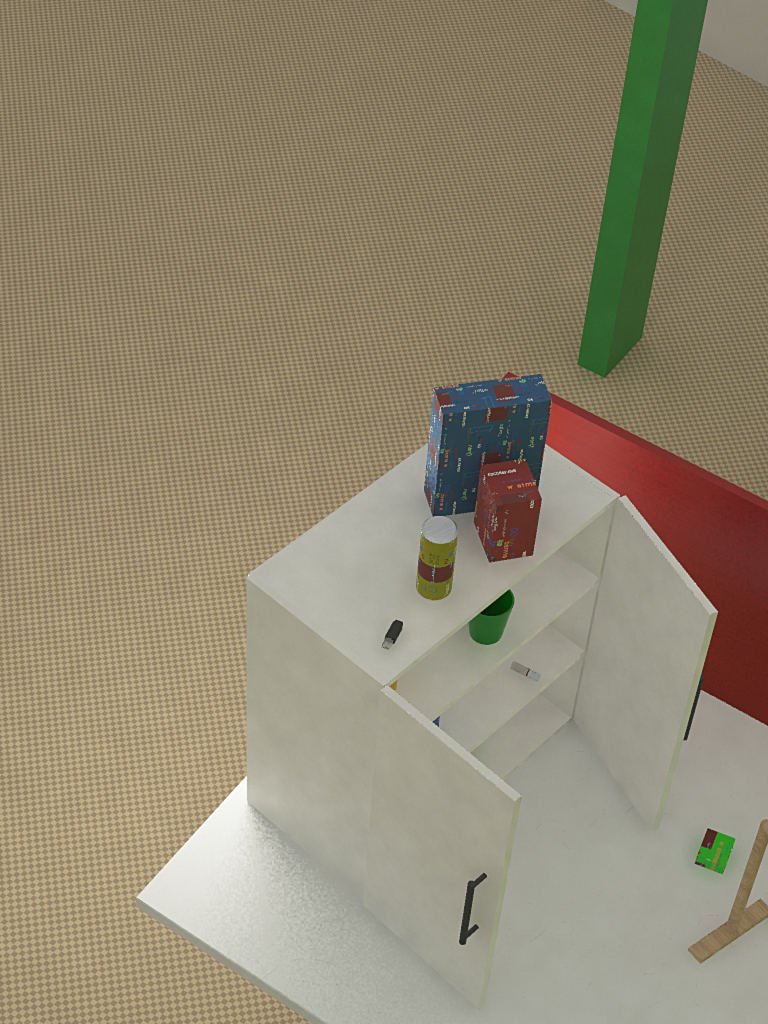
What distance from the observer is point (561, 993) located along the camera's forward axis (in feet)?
10.377

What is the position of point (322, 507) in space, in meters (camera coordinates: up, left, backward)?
(0.011, 0.145, -4.716)

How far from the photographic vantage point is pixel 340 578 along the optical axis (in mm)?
2960

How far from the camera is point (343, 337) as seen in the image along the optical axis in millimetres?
5115

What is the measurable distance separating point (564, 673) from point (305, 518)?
1357 millimetres

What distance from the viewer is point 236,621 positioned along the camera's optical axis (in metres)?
4.471

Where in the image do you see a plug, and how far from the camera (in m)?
(392,634), 2.877 m

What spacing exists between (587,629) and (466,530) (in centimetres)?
40.3

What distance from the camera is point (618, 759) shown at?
3404 mm

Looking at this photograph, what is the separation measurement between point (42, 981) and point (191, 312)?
192.7 cm

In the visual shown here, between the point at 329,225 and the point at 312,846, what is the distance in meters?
2.501

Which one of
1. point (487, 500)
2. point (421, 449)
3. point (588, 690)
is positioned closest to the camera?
point (487, 500)

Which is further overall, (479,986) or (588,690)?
(588,690)

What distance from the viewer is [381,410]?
4944 millimetres

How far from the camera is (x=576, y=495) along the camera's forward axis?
3097 millimetres

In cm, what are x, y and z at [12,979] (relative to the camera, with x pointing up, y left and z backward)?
(-89.7, 71.3, -385.0)

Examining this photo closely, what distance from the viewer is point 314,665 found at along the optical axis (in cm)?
294.5

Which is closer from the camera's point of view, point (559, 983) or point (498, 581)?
point (498, 581)
